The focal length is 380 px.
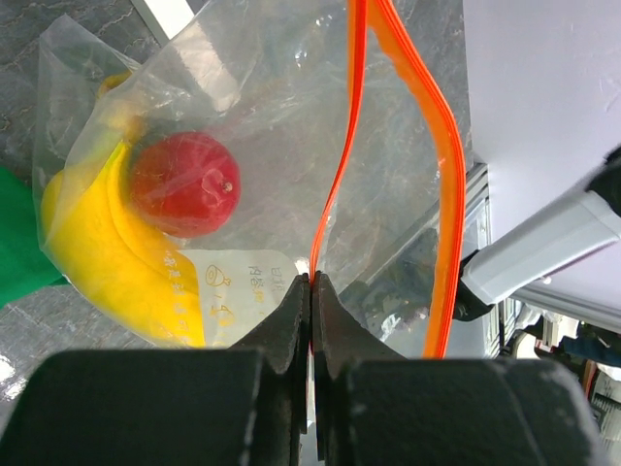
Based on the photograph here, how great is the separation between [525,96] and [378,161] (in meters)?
0.31

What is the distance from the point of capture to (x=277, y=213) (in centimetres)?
40.4

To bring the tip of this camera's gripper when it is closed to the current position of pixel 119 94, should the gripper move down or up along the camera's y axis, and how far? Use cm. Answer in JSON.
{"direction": "up", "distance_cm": 11.8}

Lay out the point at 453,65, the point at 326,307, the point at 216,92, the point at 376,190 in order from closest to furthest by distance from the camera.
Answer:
the point at 326,307
the point at 216,92
the point at 376,190
the point at 453,65

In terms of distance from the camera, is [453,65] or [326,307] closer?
[326,307]

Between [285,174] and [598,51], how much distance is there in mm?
477

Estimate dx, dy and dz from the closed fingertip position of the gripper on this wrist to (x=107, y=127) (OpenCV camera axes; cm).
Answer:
(-13.9, -9.0, 10.4)

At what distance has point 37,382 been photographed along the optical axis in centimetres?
3.4

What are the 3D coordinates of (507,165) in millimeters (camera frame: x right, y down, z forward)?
(359, -129, 708)

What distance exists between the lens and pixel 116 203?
0.769 feet

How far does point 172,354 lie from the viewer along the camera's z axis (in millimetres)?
36

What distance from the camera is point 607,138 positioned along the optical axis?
574 mm

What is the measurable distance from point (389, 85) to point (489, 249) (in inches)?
9.44

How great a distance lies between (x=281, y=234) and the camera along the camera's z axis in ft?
1.36

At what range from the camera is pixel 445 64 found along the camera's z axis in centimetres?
56.5

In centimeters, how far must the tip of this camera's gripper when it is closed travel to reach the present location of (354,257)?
36.9

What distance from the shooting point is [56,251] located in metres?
0.22

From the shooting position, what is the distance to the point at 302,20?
37.4cm

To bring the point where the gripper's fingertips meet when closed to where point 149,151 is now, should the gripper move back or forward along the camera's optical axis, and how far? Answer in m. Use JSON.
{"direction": "forward", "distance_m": 0.113}

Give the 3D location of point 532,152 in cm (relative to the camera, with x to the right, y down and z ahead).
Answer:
(38.0, -14.4, 66.3)

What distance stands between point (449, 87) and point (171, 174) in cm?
48.6

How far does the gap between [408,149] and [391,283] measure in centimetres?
20.0

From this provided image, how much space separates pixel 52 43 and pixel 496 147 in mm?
679

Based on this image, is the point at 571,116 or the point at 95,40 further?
the point at 571,116

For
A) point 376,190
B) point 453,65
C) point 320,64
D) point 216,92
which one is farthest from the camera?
point 453,65

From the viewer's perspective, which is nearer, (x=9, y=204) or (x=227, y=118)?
(x=9, y=204)

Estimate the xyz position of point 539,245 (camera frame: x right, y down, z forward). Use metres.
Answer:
(0.232, 0.011, 0.391)
